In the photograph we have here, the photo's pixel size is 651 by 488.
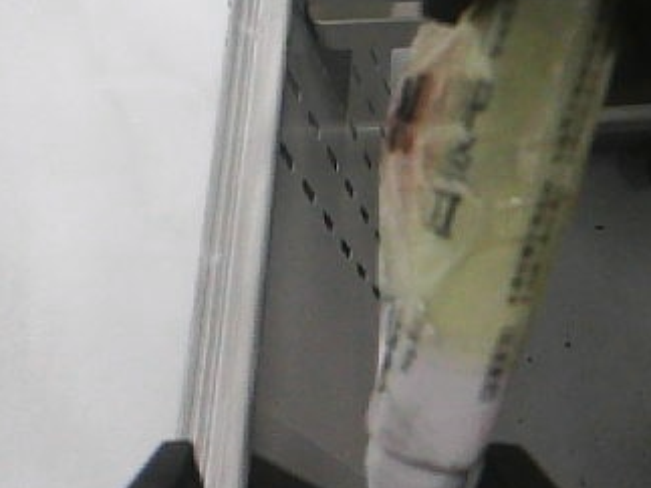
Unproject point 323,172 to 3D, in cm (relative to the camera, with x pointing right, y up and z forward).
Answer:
(-0.1, 3.9, 53.8)

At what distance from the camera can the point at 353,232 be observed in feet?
1.97

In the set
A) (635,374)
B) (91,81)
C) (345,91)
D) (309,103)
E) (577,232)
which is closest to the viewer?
(91,81)

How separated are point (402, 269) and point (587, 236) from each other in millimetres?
1048

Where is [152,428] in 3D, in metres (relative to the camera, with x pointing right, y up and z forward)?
(-0.043, -0.046, 0.249)

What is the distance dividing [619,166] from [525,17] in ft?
3.59

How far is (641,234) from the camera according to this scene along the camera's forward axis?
43.83 inches

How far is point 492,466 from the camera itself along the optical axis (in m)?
0.11

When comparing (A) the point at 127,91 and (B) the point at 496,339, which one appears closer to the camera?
(B) the point at 496,339

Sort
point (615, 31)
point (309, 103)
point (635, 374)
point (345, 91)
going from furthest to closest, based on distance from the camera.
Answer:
1. point (635, 374)
2. point (345, 91)
3. point (309, 103)
4. point (615, 31)

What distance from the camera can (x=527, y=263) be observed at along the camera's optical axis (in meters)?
0.11

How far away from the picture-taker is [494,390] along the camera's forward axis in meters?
0.12

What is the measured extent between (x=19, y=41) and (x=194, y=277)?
7.5 cm

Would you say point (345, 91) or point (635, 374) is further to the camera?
point (635, 374)

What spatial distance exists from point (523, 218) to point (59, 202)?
0.541 feet

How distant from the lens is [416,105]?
11.7 centimetres

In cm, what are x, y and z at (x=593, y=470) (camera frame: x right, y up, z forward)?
(27.5, -23.3, 102.4)

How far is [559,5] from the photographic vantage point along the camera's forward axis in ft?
0.34

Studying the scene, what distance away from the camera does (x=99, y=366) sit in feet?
0.80

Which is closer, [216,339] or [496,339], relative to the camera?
[496,339]

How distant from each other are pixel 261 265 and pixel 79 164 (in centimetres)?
5.6

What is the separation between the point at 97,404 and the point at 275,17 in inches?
5.11

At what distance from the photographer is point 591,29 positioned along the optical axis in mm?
104
